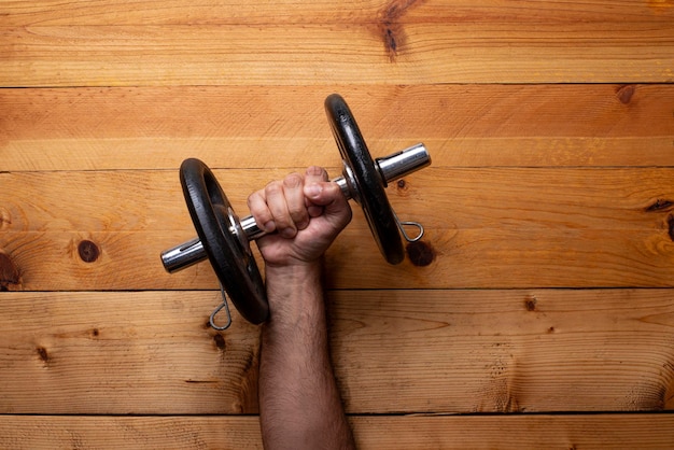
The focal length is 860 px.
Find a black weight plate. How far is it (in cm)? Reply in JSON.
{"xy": [366, 178], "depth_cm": 99.7}
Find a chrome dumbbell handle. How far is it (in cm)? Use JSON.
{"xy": [345, 184], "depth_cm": 111.2}
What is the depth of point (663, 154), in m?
1.273
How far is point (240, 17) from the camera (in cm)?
128.4
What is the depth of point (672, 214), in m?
1.267
